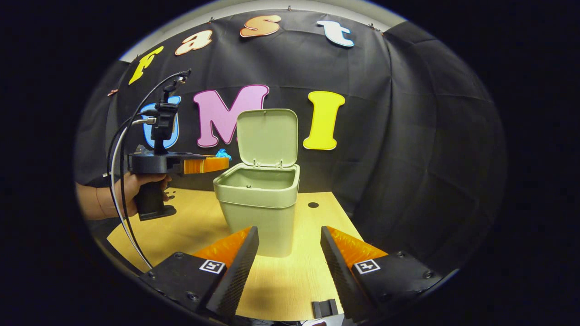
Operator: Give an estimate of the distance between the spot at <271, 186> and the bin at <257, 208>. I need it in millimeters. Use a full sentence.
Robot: Measured in 3D, the distance from the spot at <271, 186> to the bin at <257, 208> is 220 millimeters.
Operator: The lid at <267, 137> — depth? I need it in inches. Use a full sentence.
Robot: Seen from the camera, the lid at <267, 137> lies at a depth of 17.7 inches.
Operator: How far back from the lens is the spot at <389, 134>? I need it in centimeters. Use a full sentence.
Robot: From where the picture was taken, the spot at <389, 134> is about 57.4 centimeters away.
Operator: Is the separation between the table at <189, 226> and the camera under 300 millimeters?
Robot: no
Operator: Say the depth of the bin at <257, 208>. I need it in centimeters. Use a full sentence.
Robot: Looking through the camera, the bin at <257, 208> is about 30.0 centimeters away.
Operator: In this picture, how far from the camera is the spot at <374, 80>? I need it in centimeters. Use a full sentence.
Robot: The spot at <374, 80> lies at roughly 49.6 centimeters from the camera.
